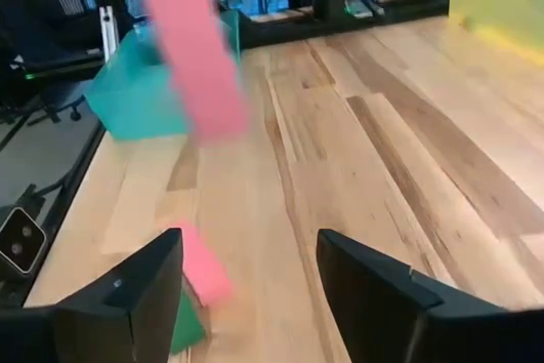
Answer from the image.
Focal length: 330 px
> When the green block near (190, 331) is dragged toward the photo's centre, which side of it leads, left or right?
Right.
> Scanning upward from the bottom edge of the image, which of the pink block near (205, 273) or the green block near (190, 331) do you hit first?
The green block.
